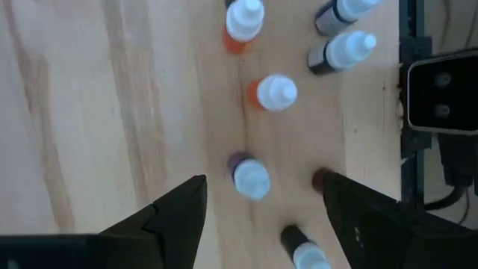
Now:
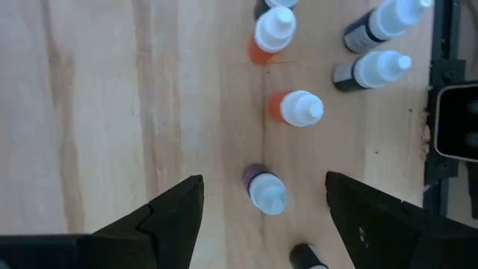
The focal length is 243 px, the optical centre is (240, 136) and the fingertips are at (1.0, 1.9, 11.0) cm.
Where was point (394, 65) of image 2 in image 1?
[362, 44]
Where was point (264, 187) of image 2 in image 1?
[248, 173]
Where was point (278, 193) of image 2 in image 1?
[262, 177]
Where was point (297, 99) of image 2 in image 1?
[271, 83]
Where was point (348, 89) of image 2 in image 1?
[323, 72]
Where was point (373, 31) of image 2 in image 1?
[341, 13]
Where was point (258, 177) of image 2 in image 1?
[241, 164]
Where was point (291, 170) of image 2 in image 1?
[273, 154]
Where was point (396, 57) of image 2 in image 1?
[363, 37]
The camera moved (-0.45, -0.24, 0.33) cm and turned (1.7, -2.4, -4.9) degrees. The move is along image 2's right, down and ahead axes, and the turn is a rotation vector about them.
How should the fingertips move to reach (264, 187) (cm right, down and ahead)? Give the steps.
Match in image 1: (248, 173)
Lens distortion: small
With the camera's turn undone = (248, 173) rotated by (-1.7, 2.4, 4.9) degrees = (255, 181)
Disparity in x = 255 - 264 = -9 px, too small to triangulate
Depth ≈ 11.7 cm
Right of the camera = (x - centre x) * depth / focal length = (264 - 240) * 11.7 / 243 = 1.2 cm
Down from the camera = (y - centre y) * depth / focal length = (187 - 136) * 11.7 / 243 = 2.5 cm
Offset = (right, down, depth) - fingertips = (1.2, 2.5, 11.7) - (1.0, 1.9, 11.0) = (0.2, 0.6, 0.7) cm
Would closing now pinch that exact spot? maybe
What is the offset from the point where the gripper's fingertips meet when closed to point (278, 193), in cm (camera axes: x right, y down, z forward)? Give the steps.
Match in image 1: (262, 177)
Lens distortion: small
With the camera's turn undone = (262, 177) rotated by (-1.7, 2.4, 4.9) degrees = (269, 187)
Disparity in x = 269 - 278 = -9 px, too small to triangulate
Depth ≈ 11.3 cm
Right of the camera = (x - centre x) * depth / focal length = (278 - 240) * 11.3 / 243 = 1.8 cm
Down from the camera = (y - centre y) * depth / focal length = (193 - 136) * 11.3 / 243 = 2.7 cm
Offset = (right, down, depth) - fingertips = (1.8, 2.7, 11.3) - (1.0, 1.9, 11.0) = (0.8, 0.8, 0.3) cm
Would closing now pinch that exact spot? yes
